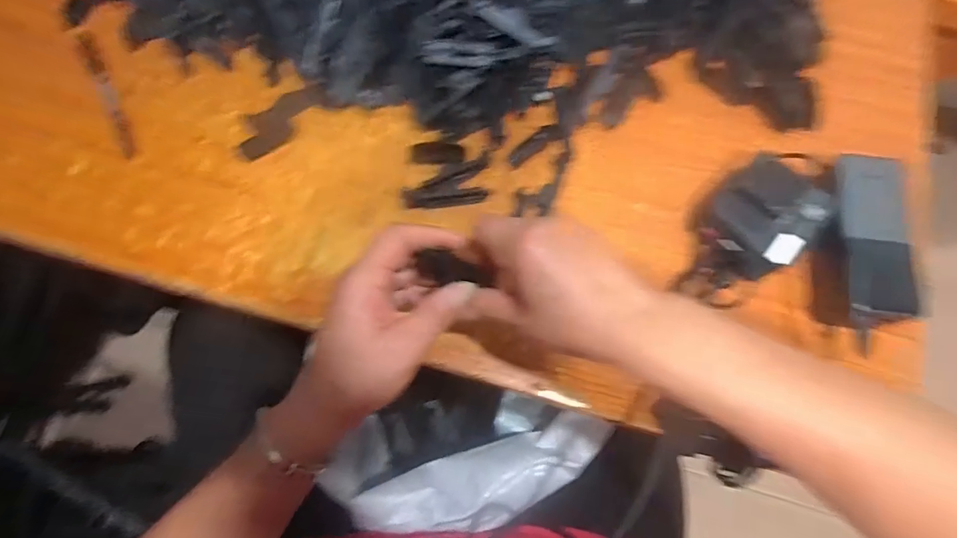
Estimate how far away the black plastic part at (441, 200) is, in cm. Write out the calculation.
Endpoints: (403, 199), (487, 197)
True span: about 7.0 cm
Span in the image = sqrt((487 - 403)^2 + (199 - 197)^2) = 84 px
Focal length: about 500 px
Depth = focal length * true span / span in the image = 500 * 7.0 / 84 = 41.7 cm
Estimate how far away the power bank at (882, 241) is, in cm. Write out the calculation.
Endpoints: (865, 155), (887, 321)
True span: about 13.2 cm
Span in the image = sqrt((887 - 865)^2 + (321 - 155)^2) = 167 px
Depth = focal length * true span / span in the image = 500 * 13.2 / 167 = 39.5 cm
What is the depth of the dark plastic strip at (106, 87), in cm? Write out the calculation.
Endpoints: (81, 32), (134, 156)
True span: about 12.2 cm
Span in the image = sqrt((134 - 81)^2 + (156 - 32)^2) = 135 px
Depth = focal length * true span / span in the image = 500 * 12.2 / 135 = 45.2 cm
